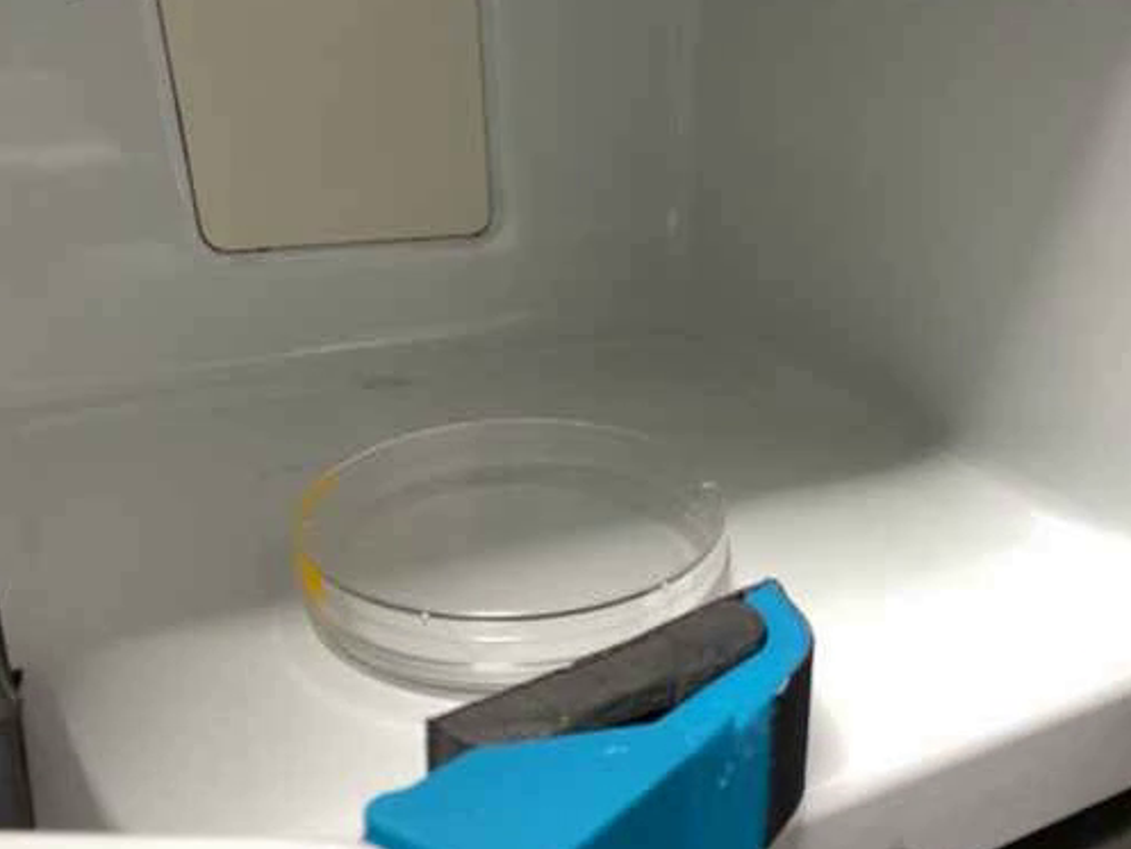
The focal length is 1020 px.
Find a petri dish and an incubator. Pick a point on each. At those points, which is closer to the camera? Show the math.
Petri dish: pixel (515, 540), depth ≈ 25.9 cm
Incubator: pixel (986, 242), depth ≈ 29.0 cm
Depths: 25.9 < 29.0
Closer to the camera: petri dish
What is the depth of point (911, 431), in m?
0.334
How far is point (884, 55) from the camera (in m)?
0.314
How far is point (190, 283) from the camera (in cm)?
35.6
